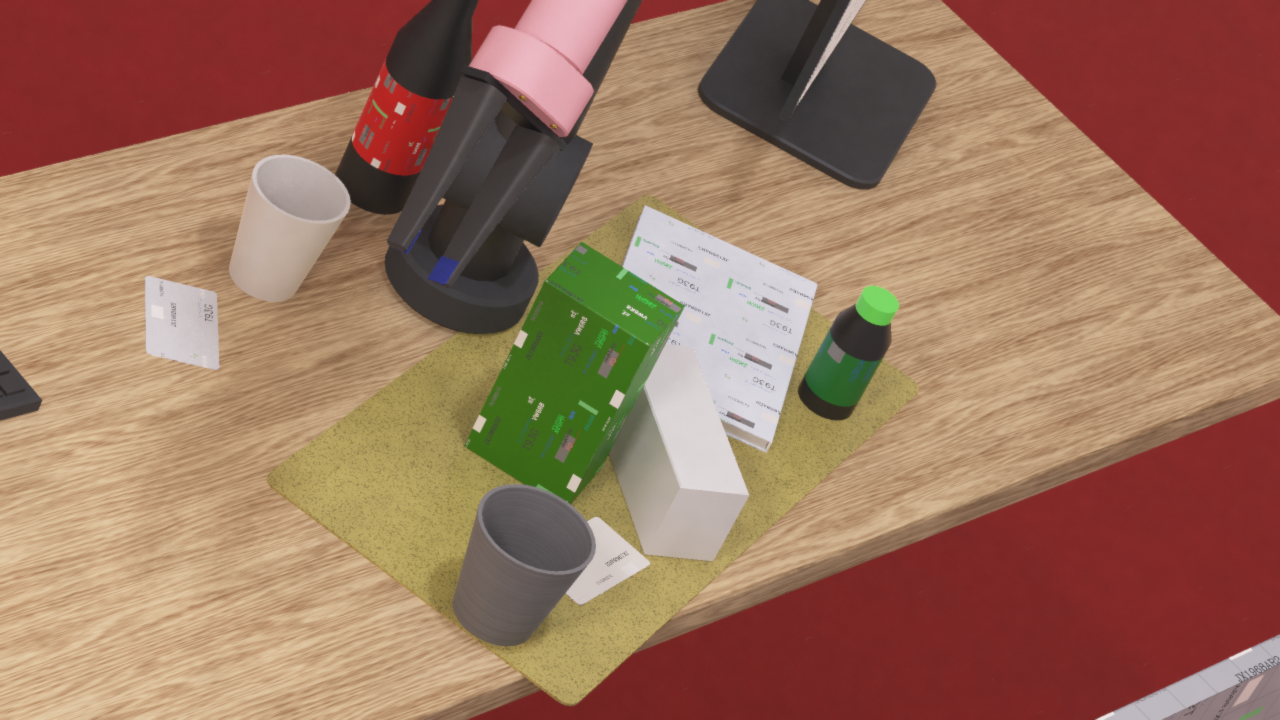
(1) Taking depth into account, what's the distance between the box @ (574,374) and the surface at (277,179)?
Solution: 0.28 meters
(2) Taking depth into account, what's the distance between the surface at (1174,30) and the bottle @ (849,355)?
Solution: 2.23 meters
(3) Taking depth into account, what's the distance between the surface at (498,571) and the cup @ (285,225)?
Solution: 0.34 meters
(4) Taking depth into account, what's the distance between the surface at (600,690) and the surface at (647,155)?
Solution: 0.74 meters
